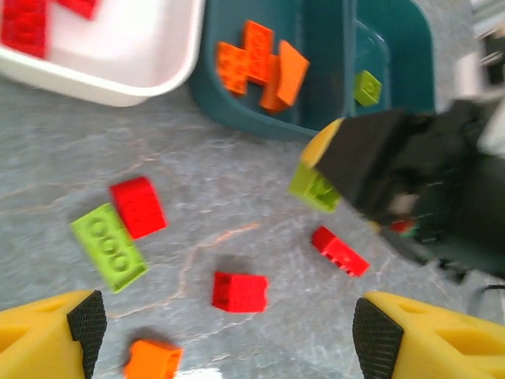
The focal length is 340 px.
nearest to the jaws — the white container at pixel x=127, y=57 or the lime oblong brick at pixel x=102, y=232? Reply in plain English. Among the white container and the lime oblong brick at pixel x=102, y=232, the end effector's fingertips are closer to the lime oblong brick.
